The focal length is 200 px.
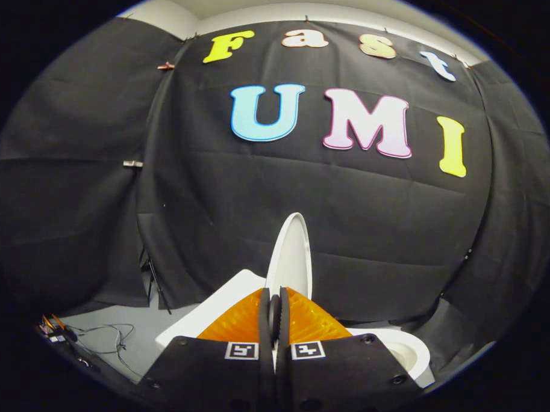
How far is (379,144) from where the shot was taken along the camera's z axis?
0.61 m

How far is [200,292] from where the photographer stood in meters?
0.99

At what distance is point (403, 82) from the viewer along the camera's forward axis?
22.05 inches

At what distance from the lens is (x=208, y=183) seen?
78.0 cm

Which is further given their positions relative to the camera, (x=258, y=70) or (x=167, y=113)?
(x=167, y=113)

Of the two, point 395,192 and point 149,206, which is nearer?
point 395,192

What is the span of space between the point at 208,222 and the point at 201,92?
2.365 feet

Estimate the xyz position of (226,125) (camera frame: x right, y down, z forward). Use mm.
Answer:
(-204, -387, 745)

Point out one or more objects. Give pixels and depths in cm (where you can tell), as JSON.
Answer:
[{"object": "grey floor", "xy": [138, 332], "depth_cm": 66.8}, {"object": "thin stand leg", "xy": [155, 283]}]

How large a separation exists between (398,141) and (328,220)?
1.439 ft

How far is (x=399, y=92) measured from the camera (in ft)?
1.88

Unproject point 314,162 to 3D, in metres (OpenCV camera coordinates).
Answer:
(0.139, -0.177, 0.677)

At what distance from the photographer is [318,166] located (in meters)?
0.67

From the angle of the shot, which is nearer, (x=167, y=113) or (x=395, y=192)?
(x=395, y=192)

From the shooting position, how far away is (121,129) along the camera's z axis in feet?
2.16

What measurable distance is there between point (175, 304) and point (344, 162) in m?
1.25

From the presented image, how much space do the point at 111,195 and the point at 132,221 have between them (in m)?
0.20

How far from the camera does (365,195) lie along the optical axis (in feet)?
2.11
